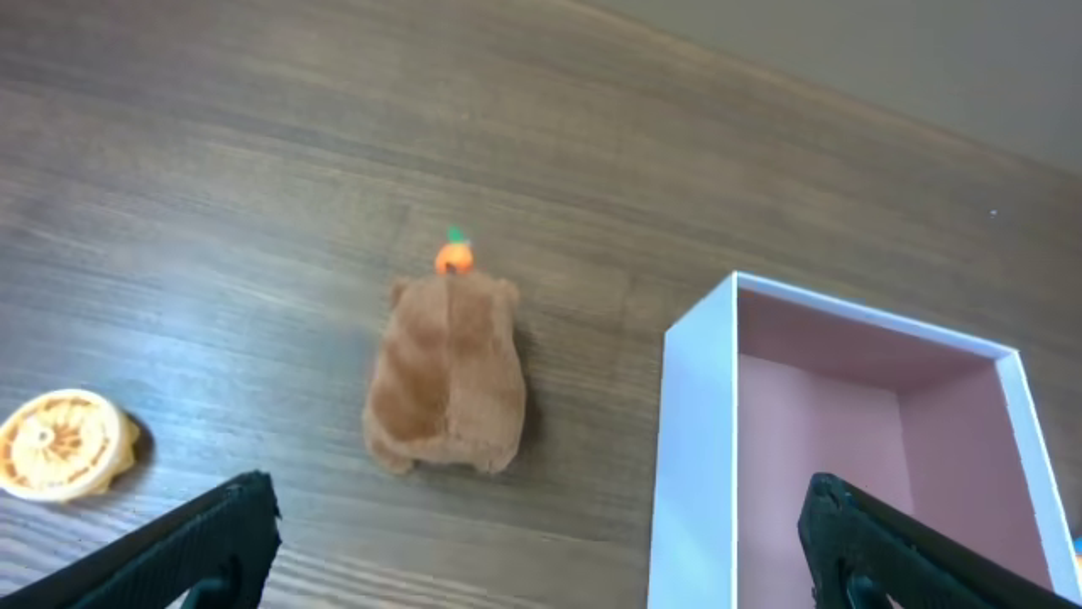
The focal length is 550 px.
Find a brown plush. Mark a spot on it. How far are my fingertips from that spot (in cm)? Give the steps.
Where the fingertips would meet: at (536, 500), depth ≈ 9.5 cm
Brown plush: at (445, 408), depth ≈ 24.8 cm
Forward = object depth - fingertip depth = 24.8 - 9.5 = 15.3 cm
Right of the fingertips ≈ -4.3 cm
Down from the fingertips ≈ 1.2 cm
Distance = √(forward² + right² + down²) = √(15.3² + (-4.3)² + 1.2²) = 15.9 cm
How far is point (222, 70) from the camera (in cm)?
39.7
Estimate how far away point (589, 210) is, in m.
0.41
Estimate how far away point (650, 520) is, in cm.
32.7
